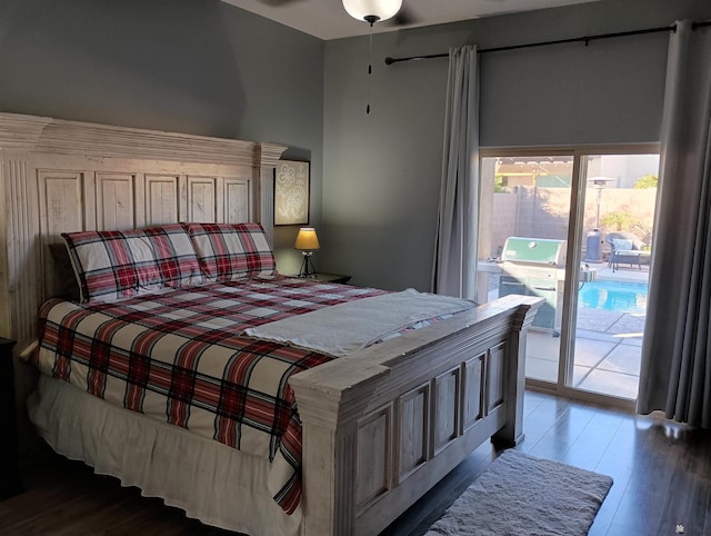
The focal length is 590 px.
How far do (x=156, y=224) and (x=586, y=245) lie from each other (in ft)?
9.54

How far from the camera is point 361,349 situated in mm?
2289

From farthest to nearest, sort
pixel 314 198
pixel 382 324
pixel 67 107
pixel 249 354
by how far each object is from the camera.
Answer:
pixel 314 198
pixel 67 107
pixel 382 324
pixel 249 354

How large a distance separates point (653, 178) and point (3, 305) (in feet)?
12.8

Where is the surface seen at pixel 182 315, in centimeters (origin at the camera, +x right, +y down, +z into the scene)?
(-81, 22, 279)

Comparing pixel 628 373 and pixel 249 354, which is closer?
pixel 249 354

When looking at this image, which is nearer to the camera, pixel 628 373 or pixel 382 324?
pixel 382 324

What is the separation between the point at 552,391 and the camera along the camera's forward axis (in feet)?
14.2

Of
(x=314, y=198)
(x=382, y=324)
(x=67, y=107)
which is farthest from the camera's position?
(x=314, y=198)

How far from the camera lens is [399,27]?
460 cm

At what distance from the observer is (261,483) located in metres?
2.20

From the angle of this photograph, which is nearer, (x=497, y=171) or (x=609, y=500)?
(x=609, y=500)

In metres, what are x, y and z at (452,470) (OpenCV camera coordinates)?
(0.51, 1.06, 3.10)

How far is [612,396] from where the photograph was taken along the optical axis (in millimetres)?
4098

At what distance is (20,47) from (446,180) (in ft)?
9.29

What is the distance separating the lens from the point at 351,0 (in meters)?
2.79

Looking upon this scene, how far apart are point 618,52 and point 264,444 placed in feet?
10.9

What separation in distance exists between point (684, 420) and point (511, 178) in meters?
1.99

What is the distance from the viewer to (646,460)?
3.25 meters

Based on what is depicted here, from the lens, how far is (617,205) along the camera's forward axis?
4.02 meters

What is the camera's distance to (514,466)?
312 centimetres

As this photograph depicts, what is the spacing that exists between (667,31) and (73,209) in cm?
366

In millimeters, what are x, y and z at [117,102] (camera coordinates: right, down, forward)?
(-1410, -976, 3506)
